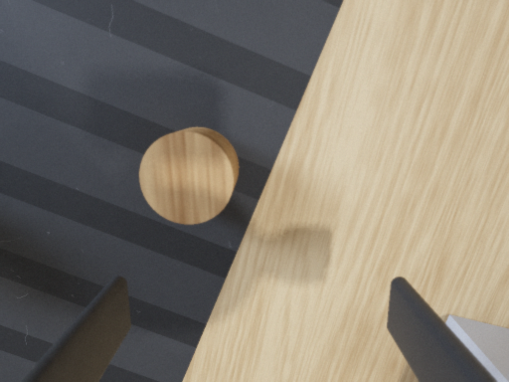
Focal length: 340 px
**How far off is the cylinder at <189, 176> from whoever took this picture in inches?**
5.2

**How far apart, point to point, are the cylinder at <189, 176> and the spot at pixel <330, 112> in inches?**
2.7

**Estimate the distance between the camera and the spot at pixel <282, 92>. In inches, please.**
5.8

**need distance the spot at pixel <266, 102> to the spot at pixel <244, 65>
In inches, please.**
0.7

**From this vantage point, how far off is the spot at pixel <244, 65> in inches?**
5.8

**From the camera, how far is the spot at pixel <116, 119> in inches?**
6.0

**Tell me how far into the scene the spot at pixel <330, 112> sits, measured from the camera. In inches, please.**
5.9

